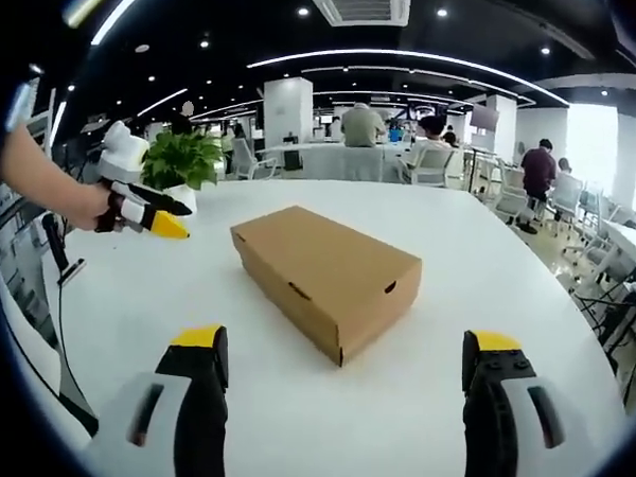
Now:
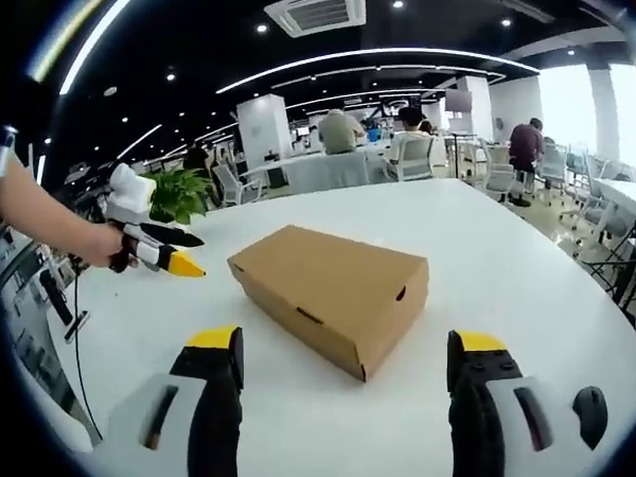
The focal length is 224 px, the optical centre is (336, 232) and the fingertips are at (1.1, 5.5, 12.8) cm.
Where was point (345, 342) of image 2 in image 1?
[327, 322]
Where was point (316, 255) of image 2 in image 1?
[316, 237]
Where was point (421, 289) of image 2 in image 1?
[411, 287]
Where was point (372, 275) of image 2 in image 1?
[366, 264]
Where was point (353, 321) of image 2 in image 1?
[340, 304]
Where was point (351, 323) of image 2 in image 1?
[337, 305]
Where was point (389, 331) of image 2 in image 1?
[374, 319]
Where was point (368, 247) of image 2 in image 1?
[367, 239]
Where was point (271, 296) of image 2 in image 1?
[266, 267]
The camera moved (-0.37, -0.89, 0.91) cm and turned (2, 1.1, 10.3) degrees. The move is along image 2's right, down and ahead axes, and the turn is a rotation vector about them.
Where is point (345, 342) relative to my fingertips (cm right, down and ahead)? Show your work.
Same point in image 1: (327, 322)
Lens distortion: too large to triangulate
Depth by eye ≈ 18.9 cm
Right of the camera ≈ 0.7 cm
Down from the camera ≈ 10.2 cm
Offset = (right, down, depth) − fingertips = (0.7, 10.2, 18.9) − (1.1, 5.5, 12.8) = (-0.4, 4.7, 6.1) cm
Between the fingers? no
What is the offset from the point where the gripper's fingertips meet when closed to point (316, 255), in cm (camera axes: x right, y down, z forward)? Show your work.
Same point in image 1: (316, 237)
Lens distortion: small
With the camera's turn undone = (316, 237) rotated by (-2, -1.1, -10.3) degrees = (314, 249)
Parallax in y = 249 − 255 = -6 px, too small to triangulate
Depth by eye ≈ 32.9 cm
Right of the camera = (x − centre x) × depth ÷ focal length = (316 − 336) × 32.9 ÷ 224 = -2.9 cm
Down from the camera = (y − centre y) × depth ÷ focal length = (255 − 232) × 32.9 ÷ 224 = 3.4 cm
Offset = (right, down, depth) − fingertips = (-2.9, 3.4, 32.9) − (1.1, 5.5, 12.8) = (-4.0, -2.1, 20.1) cm
Between the fingers? no
